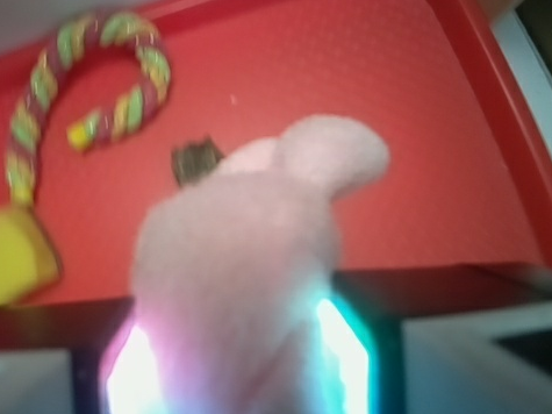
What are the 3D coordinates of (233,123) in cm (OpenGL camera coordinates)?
(-2.5, 4.9, -22.5)

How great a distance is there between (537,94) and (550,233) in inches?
3.44

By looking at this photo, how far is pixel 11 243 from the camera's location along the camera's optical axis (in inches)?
7.55

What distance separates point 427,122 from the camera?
0.761ft

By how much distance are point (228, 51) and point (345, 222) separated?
125 mm

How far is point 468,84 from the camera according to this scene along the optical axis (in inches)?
9.25

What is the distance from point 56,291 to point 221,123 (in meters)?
0.136

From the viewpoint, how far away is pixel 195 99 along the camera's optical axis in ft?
0.741

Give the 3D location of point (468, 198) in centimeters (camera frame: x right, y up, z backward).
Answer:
(11.1, 0.5, -22.8)

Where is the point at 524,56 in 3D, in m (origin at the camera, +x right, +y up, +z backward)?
(0.160, 0.095, -0.244)

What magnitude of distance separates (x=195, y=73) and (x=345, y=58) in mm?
92

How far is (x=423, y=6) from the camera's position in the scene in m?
0.240

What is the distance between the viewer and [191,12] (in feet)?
0.739

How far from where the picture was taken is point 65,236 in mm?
211

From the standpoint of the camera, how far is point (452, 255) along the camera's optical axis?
0.224 metres

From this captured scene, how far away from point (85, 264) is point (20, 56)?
5.40 inches

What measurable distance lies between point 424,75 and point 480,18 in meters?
0.044

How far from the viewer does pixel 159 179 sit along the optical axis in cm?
21.8
